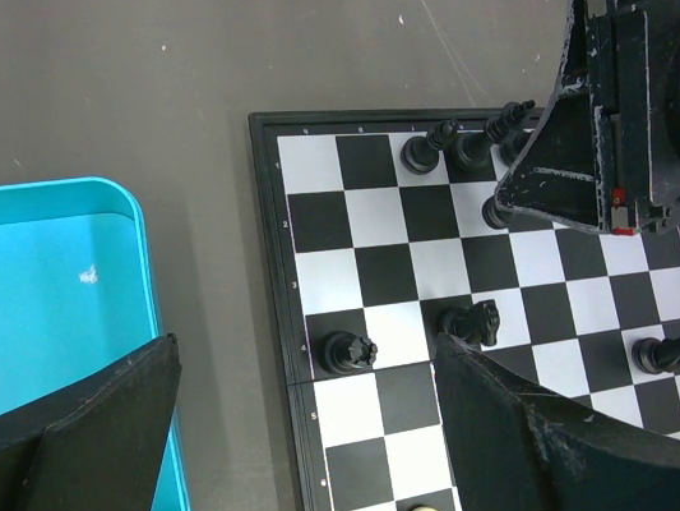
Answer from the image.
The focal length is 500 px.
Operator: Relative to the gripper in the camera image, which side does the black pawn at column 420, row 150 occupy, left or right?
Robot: Right.
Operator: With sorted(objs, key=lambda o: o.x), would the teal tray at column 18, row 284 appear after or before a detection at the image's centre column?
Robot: Before.
